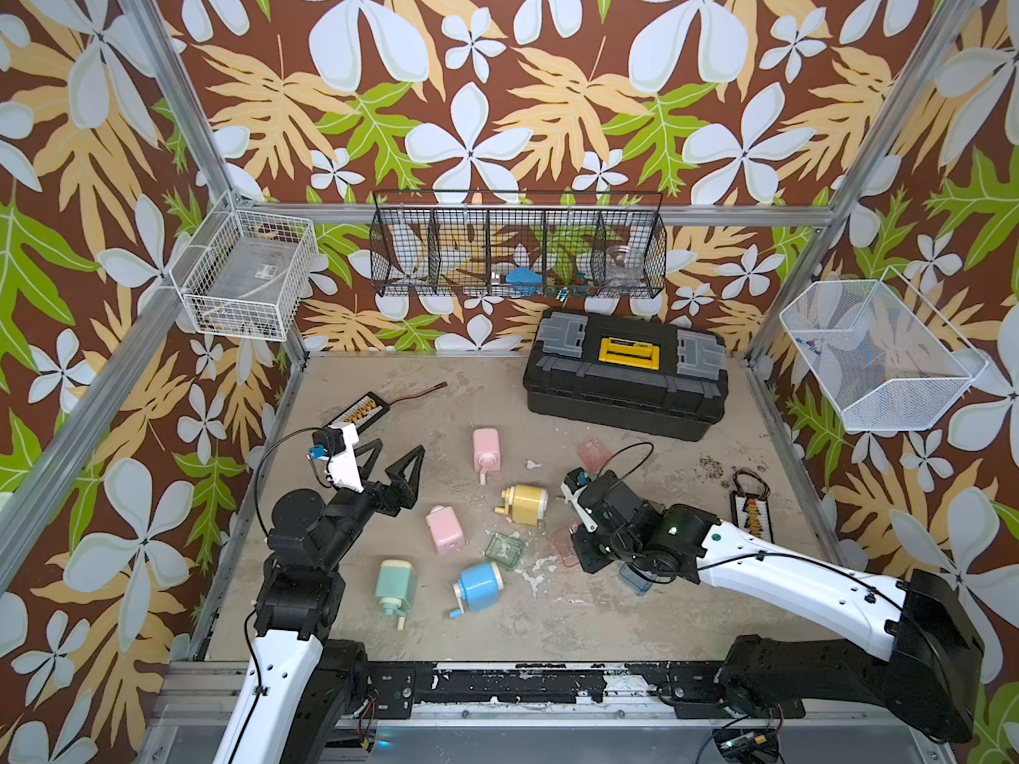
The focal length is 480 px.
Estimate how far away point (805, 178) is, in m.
0.909
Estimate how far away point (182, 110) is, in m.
0.788
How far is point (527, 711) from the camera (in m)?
0.744
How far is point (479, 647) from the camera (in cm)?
80.5
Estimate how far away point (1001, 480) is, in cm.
63.6
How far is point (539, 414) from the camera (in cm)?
110.0
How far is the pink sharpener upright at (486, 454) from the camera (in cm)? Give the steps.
Physical size ≈ 11.4 cm
Endpoints: (486, 427), (486, 481)
Size in the image = 481 - 427 = 54 px
Depth = focal length × physical size / size in the image = 480 × 11.4 / 54 = 101.3 cm
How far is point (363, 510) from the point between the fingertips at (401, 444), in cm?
12.0
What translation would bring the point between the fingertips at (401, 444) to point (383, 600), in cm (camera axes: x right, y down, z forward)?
-4.6, 26.6, 7.5
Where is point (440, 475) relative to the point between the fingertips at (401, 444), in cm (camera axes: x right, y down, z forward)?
2.0, 9.4, 29.9
